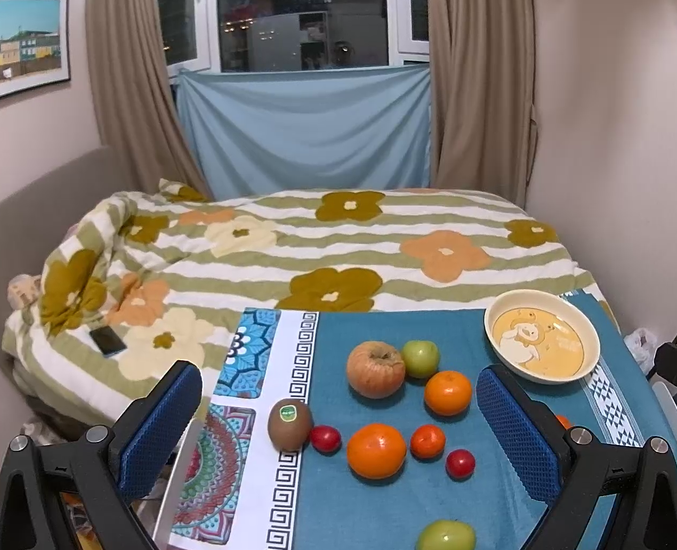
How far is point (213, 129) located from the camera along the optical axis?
1.495 meters

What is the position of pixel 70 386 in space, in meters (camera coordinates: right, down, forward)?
(-0.671, 0.282, 0.582)

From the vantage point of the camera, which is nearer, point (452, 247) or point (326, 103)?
point (452, 247)

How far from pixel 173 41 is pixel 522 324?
187.9 centimetres

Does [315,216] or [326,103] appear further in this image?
[326,103]

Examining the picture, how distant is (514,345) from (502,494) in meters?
0.235

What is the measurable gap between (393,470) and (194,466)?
0.221 m

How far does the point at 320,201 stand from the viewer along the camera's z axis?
1.341 meters

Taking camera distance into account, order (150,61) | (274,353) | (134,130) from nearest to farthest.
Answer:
(274,353) → (150,61) → (134,130)

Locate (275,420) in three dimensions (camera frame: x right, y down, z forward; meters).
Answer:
(-0.070, 0.161, 0.334)

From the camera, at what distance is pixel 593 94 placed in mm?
802

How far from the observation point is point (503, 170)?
4.877 ft

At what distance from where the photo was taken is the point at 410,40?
128.4cm

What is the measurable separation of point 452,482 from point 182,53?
6.271 ft

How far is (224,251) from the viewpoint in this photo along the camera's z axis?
1065 millimetres

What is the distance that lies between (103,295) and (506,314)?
3.388 ft

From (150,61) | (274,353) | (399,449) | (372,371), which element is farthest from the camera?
(150,61)

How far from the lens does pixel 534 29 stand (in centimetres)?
101.4

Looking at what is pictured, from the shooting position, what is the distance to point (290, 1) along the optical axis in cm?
118.8

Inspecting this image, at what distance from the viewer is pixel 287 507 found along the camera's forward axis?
0.274 meters

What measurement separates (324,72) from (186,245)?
3.393 ft

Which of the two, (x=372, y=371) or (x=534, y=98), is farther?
(x=534, y=98)

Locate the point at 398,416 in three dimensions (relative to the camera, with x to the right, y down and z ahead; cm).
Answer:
(7.2, 17.1, 36.7)
